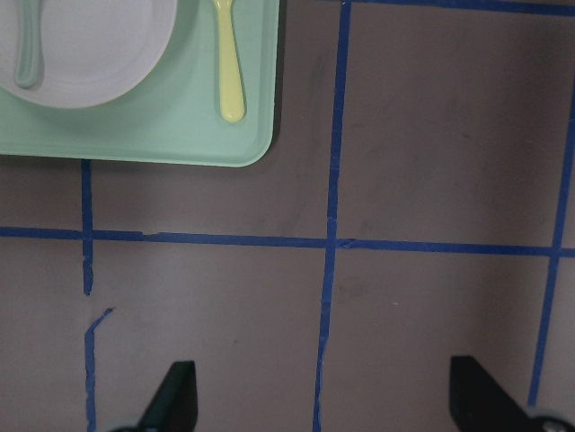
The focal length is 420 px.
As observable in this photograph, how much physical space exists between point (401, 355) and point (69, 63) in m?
0.44

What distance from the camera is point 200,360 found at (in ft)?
1.43

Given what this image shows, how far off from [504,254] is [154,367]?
0.38 m

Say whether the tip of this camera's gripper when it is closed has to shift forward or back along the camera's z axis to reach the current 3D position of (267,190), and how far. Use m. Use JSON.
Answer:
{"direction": "forward", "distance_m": 0.253}

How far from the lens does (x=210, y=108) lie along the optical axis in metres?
0.40

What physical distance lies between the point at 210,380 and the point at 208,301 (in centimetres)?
8.6

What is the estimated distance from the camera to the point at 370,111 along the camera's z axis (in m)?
0.41

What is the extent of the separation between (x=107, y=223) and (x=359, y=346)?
0.29 meters

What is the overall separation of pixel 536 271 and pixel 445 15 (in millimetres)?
274

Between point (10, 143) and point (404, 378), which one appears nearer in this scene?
point (10, 143)

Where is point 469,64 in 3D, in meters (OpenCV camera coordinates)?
(0.175, -0.148, 0.403)

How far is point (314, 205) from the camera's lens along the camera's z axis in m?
0.42

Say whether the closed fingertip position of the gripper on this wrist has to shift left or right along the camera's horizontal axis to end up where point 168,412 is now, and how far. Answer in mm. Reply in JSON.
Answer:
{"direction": "left", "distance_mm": 45}

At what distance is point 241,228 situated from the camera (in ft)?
1.37

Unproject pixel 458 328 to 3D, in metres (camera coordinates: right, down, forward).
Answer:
(0.180, 0.118, 0.440)

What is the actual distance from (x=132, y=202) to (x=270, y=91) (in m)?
0.17

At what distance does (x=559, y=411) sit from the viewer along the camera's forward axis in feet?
1.50

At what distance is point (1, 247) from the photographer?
0.41m

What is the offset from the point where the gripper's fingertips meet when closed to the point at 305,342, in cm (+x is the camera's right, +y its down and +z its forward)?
(0.5, 7.3, 27.6)

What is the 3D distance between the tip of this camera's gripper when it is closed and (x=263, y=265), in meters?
0.27

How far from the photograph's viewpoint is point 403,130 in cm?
41.0

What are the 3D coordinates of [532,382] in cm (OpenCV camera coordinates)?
(26.6, 18.0, 45.2)

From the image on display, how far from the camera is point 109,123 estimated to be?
1.305ft

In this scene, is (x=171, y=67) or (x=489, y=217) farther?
(x=489, y=217)

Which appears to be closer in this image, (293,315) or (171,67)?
(171,67)
